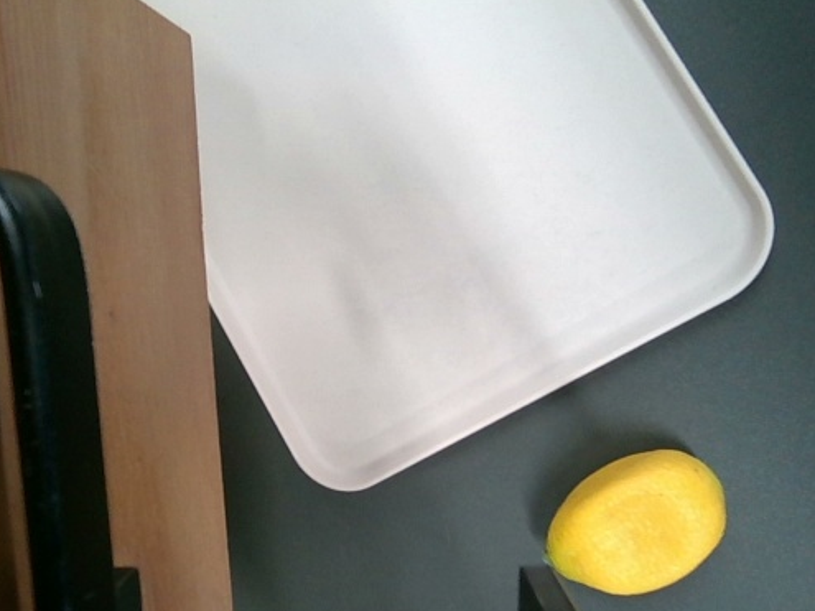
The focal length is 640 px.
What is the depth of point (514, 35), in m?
0.31
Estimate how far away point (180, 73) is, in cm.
21.4
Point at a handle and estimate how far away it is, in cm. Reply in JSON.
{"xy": [25, 218], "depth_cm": 10.2}
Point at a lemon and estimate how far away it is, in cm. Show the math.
Position in the image: (644, 519)
Endpoints: (580, 582), (700, 462)
Size in the image = √((700 − 580)² + (582 − 462)²) = 170 px
Actual size ≈ 7.8 cm
Distance from the camera = focal length × actual size ÷ size in the image = 640 × 7.8 ÷ 170 = 29.4 cm
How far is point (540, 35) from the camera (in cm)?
31.0
